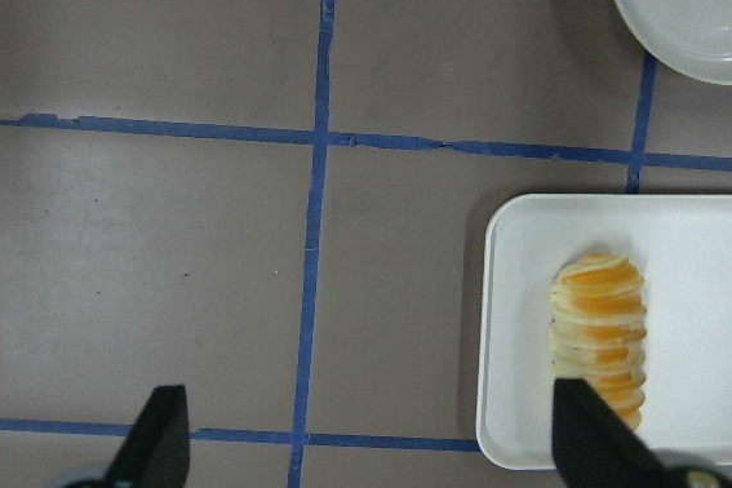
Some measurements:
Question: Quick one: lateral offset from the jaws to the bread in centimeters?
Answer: right by 18.2

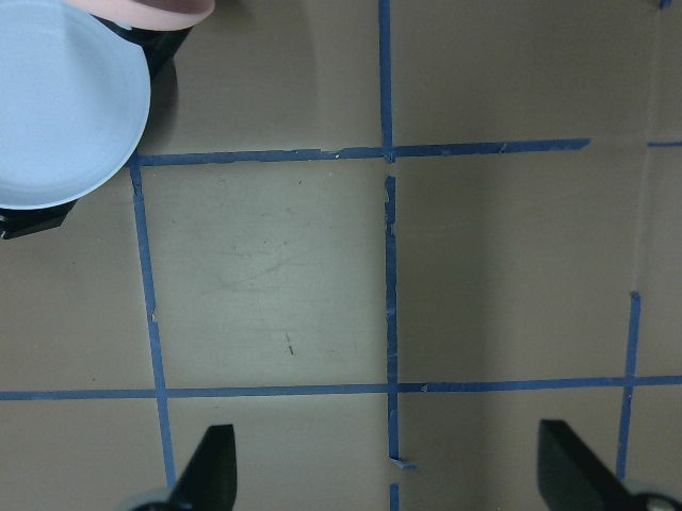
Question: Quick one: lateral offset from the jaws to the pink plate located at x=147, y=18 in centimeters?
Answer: left by 14.2

